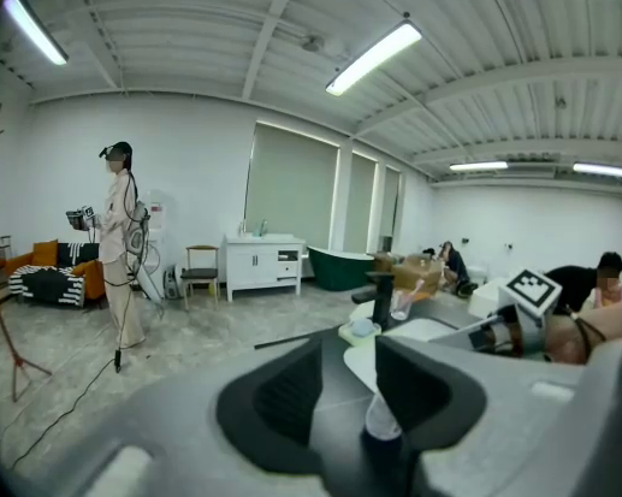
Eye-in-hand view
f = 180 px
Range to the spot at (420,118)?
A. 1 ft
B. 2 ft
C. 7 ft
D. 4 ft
C.
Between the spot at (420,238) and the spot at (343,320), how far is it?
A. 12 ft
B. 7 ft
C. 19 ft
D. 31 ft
A.
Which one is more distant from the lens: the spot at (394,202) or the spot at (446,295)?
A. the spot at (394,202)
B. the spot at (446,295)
A.
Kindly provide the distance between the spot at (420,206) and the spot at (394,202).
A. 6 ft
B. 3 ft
B.
